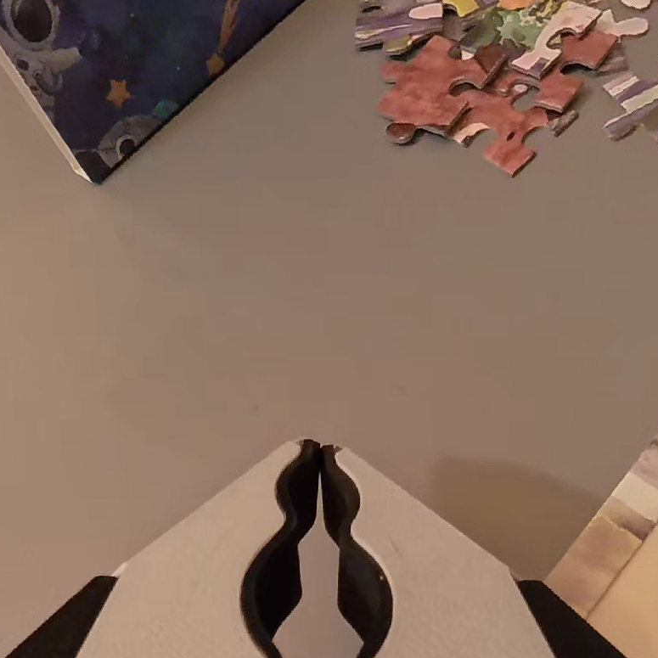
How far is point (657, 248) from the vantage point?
0.213m

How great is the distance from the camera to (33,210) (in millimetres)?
270

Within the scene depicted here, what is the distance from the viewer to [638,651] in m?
0.148

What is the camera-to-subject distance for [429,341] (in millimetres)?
209

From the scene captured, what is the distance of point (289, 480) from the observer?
0.119m

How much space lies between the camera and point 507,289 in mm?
214

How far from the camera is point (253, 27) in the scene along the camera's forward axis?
29.3 cm

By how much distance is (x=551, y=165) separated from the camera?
238mm

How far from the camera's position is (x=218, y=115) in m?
0.280
